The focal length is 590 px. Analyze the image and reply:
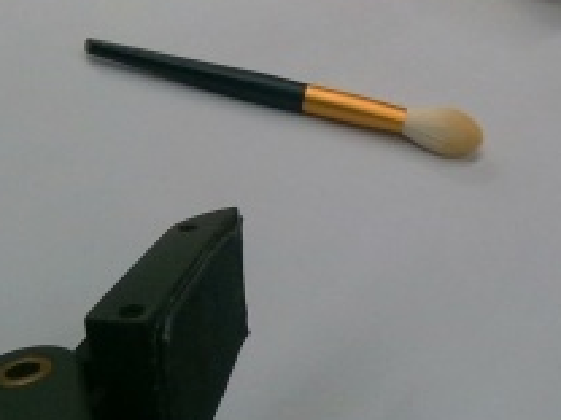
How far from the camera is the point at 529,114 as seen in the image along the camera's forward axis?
289 millimetres

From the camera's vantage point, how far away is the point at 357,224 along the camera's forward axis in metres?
0.227

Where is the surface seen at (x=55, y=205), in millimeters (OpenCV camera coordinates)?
(-78, -1, 223)

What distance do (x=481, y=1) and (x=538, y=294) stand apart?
234mm

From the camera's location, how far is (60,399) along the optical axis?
68mm

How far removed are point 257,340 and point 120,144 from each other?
10.7 cm

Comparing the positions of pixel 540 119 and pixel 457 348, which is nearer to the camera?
pixel 457 348

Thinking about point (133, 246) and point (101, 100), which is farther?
point (101, 100)

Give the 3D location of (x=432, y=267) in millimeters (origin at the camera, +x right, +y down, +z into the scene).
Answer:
(58, 22, 214)

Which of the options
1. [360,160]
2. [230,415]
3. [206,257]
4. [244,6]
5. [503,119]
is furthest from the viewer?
[244,6]

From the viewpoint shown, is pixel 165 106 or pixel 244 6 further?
pixel 244 6

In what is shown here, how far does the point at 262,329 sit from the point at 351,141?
106mm

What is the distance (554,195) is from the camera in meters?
0.247

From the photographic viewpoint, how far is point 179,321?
0.078 m

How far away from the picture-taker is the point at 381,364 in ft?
0.607

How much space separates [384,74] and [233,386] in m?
0.188

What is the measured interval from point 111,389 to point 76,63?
9.31 inches

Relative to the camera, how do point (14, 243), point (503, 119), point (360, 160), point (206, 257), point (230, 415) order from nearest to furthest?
point (206, 257) < point (230, 415) < point (14, 243) < point (360, 160) < point (503, 119)

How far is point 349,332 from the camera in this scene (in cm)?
19.2

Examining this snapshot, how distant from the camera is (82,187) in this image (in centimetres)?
23.0

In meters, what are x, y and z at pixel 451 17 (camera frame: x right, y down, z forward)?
(0.105, -0.118, 0.350)

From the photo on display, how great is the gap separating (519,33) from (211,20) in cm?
18.3

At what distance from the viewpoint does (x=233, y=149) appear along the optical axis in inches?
9.92
